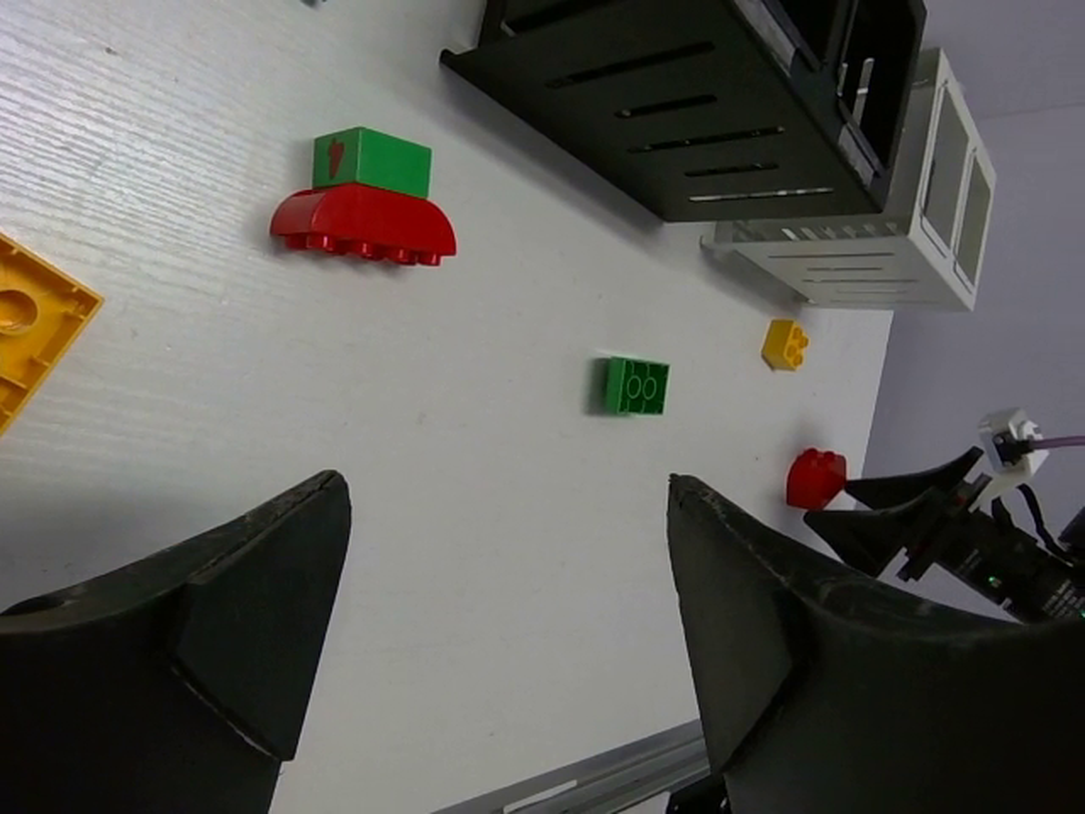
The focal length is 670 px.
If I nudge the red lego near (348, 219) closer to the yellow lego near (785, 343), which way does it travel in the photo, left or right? right
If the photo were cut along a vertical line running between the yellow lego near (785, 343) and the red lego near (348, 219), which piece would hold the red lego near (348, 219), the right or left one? left
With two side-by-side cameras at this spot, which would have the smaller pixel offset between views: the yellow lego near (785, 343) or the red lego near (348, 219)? the yellow lego
